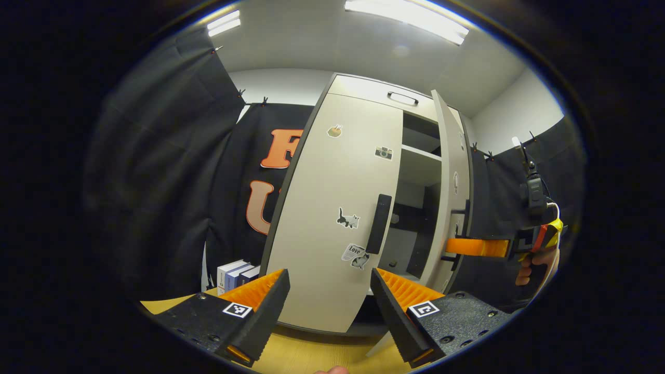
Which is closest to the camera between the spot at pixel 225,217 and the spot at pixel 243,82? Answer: spot at pixel 225,217
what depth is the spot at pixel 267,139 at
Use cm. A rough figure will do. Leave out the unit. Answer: 94
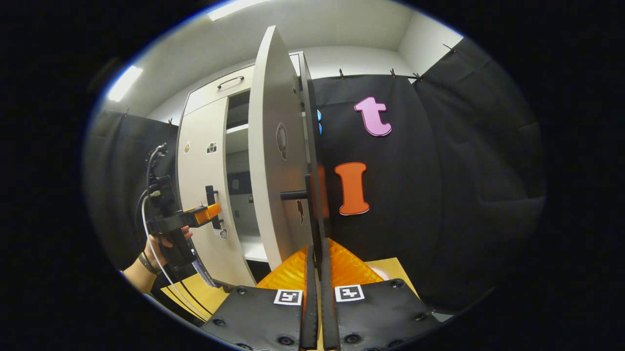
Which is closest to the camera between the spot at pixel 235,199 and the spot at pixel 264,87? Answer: spot at pixel 264,87
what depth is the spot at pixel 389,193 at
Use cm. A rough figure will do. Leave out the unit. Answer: 71
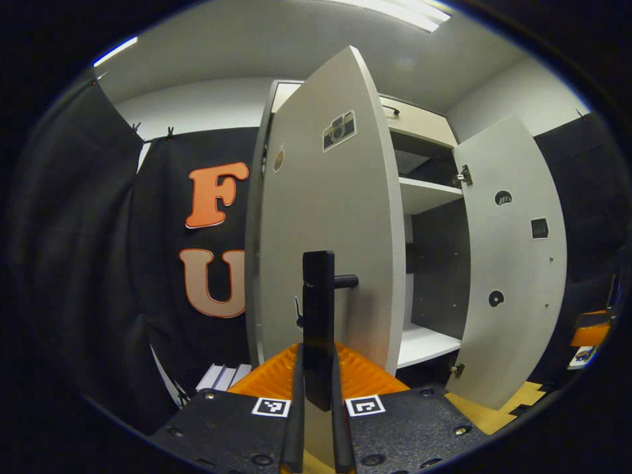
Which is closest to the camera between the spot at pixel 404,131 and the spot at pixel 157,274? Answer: spot at pixel 404,131
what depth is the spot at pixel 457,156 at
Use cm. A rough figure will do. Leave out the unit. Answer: 18
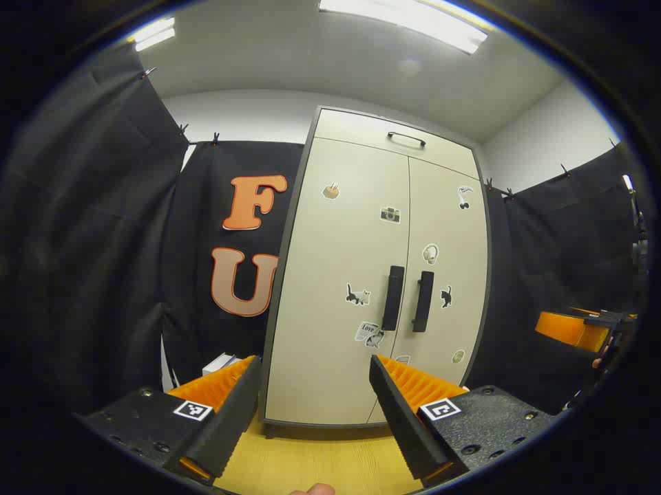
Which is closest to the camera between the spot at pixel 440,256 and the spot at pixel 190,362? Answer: spot at pixel 440,256
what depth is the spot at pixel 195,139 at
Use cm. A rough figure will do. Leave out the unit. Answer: 99
